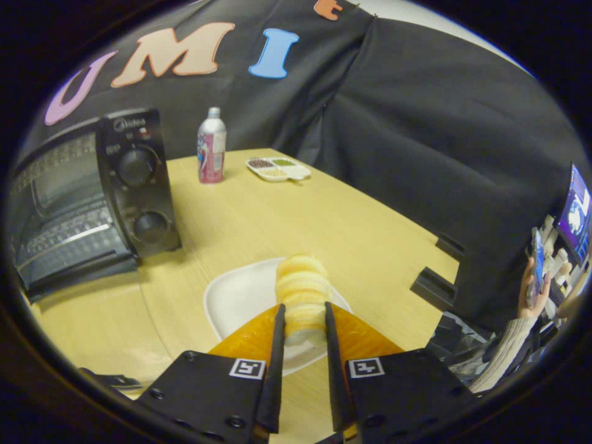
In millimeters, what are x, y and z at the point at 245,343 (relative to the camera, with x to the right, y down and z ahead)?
(-27, 71, 84)

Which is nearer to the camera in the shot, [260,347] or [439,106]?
[260,347]

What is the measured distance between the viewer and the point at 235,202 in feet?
1.19

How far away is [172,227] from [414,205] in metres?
0.85

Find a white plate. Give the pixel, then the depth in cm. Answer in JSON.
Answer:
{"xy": [235, 296], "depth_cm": 19.5}

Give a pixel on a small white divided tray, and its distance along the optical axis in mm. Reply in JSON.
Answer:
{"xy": [277, 168], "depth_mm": 516}

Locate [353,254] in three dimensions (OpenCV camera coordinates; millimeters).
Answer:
(90, 60, 308)

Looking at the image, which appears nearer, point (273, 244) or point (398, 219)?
point (273, 244)

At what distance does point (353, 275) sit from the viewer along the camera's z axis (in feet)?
0.89

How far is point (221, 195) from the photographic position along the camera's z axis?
1.238 feet

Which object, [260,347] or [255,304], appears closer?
[260,347]

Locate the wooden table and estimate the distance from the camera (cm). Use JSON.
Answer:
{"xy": [278, 216], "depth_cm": 35.1}

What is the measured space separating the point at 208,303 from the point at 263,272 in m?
0.08

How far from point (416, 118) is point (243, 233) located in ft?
2.67

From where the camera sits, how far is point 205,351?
13.7 cm

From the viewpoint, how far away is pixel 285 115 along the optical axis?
736 millimetres

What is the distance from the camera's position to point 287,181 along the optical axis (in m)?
0.48

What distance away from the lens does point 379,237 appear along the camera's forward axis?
36.7 centimetres

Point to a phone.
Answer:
(534, 271)

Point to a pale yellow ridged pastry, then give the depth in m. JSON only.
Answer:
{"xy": [301, 290], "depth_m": 0.145}

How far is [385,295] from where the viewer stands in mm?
246

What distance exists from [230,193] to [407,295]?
1.249 feet

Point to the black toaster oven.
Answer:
[94,197]
